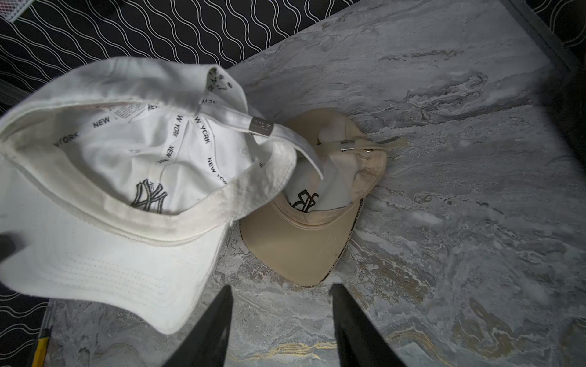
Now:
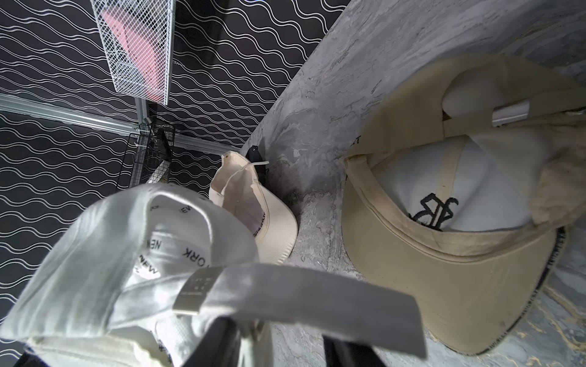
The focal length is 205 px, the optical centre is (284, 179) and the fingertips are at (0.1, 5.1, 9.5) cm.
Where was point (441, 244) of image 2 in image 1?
[308, 220]
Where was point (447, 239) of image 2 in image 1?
[311, 216]
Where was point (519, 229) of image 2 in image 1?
[345, 206]
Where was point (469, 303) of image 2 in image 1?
[318, 254]
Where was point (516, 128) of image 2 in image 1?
[348, 153]
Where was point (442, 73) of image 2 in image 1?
[318, 118]
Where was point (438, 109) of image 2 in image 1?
[316, 137]
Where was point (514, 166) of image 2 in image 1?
[346, 173]
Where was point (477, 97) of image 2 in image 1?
[333, 134]
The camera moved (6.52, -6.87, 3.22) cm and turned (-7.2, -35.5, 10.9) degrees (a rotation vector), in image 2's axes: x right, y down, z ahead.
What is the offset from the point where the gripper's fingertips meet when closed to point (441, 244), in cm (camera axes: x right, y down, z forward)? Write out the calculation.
Same point in image 1: (308, 220)
Lens distortion: small
Corrected for the turn = (308, 220) rotated by (7.2, 35.5, -10.9) degrees = (475, 180)
Parallax in y = 180 - 244 = -64 px
Pixels from centre = 180 - 179 = 1 px
Depth = (focal length * move down - pixels from centre * move ahead) / parallax = (205 * (-6.87) - 1 * 3.22) / (-64) = (-1408.35 - 3.22) / (-64) = -1411.57 / (-64) = 22.1 cm
Right of the camera: about 17.1 cm
Down from the camera: about 6.5 cm
From the fingertips = (right, down, depth) - fingertips = (17.1, 6.5, 22.1) - (0.1, 5.1, 9.5) = (17.0, 1.4, 12.6) cm
Between the fingers? no
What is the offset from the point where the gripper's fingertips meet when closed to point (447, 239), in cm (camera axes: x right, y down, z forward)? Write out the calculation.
Same point in image 1: (311, 216)
Lens distortion: small
Corrected for the turn = (311, 216) rotated by (7.2, 35.5, -10.9) degrees = (480, 175)
Parallax in y = 175 - 239 = -64 px
Pixels from centre = 175 - 179 = -4 px
Depth = (focal length * move down - pixels from centre * move ahead) / parallax = (205 * (-6.87) - (-4) * 3.22) / (-64) = (-1408.35 - (-12.88)) / (-64) = -1395.47 / (-64) = 21.8 cm
Right of the camera: about 17.4 cm
Down from the camera: about 5.9 cm
From the fingertips = (right, down, depth) - fingertips = (17.4, 5.9, 21.8) - (0.1, 5.1, 9.5) = (17.3, 0.8, 12.3) cm
Between the fingers? no
